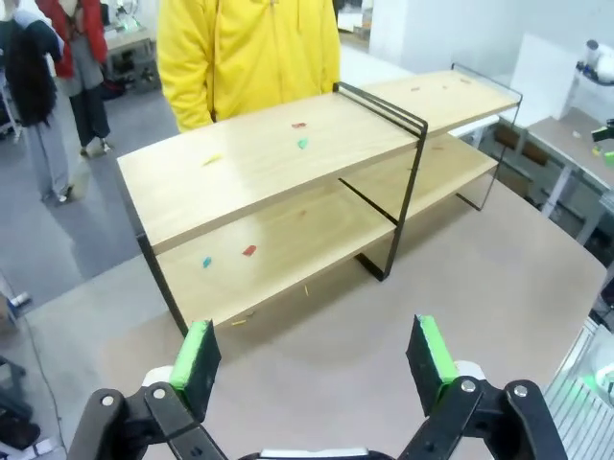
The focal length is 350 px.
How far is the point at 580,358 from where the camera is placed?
27.76 inches

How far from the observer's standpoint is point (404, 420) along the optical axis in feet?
1.69

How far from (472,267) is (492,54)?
99.97 inches

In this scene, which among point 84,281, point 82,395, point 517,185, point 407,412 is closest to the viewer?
point 407,412

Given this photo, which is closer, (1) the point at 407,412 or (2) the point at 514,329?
(1) the point at 407,412

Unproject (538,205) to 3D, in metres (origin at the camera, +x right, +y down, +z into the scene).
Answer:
(1.773, -0.234, 2.285)

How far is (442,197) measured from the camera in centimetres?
67.8

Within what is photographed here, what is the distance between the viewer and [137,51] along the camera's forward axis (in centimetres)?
333.5

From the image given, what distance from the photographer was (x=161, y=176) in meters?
0.40

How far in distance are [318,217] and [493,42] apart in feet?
8.88

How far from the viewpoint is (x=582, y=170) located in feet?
4.42

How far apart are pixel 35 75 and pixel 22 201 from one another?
1175 mm

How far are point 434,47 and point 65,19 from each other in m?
2.61

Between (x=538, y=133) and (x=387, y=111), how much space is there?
5.021ft

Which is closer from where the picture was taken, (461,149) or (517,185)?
(461,149)

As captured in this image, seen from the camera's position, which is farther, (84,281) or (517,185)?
(517,185)

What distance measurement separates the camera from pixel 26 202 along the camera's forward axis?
85.36 inches

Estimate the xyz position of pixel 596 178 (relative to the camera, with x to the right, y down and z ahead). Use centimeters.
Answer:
(142.0, -28.3, 129.0)

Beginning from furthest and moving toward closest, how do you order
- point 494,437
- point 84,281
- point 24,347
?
point 84,281 > point 24,347 > point 494,437

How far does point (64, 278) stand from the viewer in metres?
1.69

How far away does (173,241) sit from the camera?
0.33m

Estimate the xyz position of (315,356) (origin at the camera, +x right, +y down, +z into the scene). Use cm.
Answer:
(1.1, 21.7, 60.1)

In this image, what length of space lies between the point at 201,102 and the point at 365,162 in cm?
52.6
